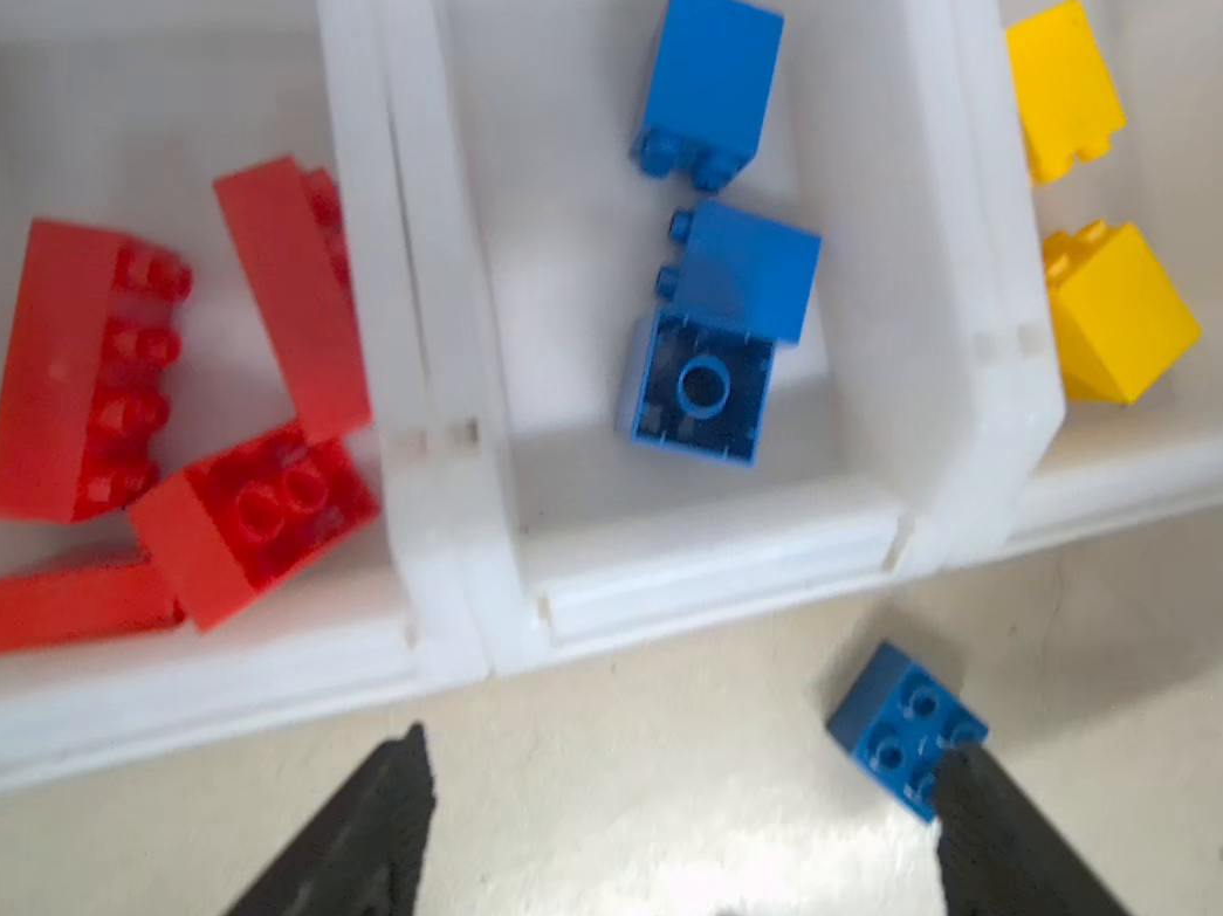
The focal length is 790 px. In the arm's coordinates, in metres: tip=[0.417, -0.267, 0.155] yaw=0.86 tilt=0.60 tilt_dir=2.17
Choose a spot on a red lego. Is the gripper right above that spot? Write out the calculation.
Red lego: pixel (82, 415)
Spot straight below the gripper: (613, 621)
Gap right in the image ≈ -0.118 m
Gap up in the image ≈ 0.045 m
Image right, in the arm's axes = (cos(yaw), sin(yaw)) = (cos(0.86), sin(0.86)) = (0.652, 0.758)
Image up, in the arm's axes = (-sin(yaw), cos(yaw)) = (-0.758, 0.652)
Move = gap right * image right + gap up * image up = -0.118 * (0.652, 0.758) + 0.045 * (-0.758, 0.652) = (-0.111, -0.060) m
Target = tip + move = (0.417, -0.267) + (-0.111, -0.060) = (0.306, -0.327) m
Length of the move = sqrt((-0.111)^2 + (-0.060)^2) = 0.126 m
Lined up (within 0.02 m)? 0.126 >= 0.02, so no
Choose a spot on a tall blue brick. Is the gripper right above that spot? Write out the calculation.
Tall blue brick: pixel (901, 718)
Spot straight below the gripper: (613, 621)
Gap right in the image ≈ 0.084 m
Gap up in the image ≈ -0.035 m
Image right, in the arm's axes = (cos(yaw), sin(yaw)) = (cos(0.86), sin(0.86)) = (0.652, 0.758)
Image up, in the arm's axes = (-sin(yaw), cos(yaw)) = (-0.758, 0.652)
Move = gap right * image right + gap up * image up = 0.084 * (0.652, 0.758) + (-0.035) * (-0.758, 0.652) = (0.081, 0.041) m
Target = tip + move = (0.417, -0.267) + (0.081, 0.041) = (0.498, -0.226) m
Length of the move = sqrt(0.081^2 + 0.041^2) = 0.091 m
Lined up (within 0.02 m)? 0.091 >= 0.02, so no
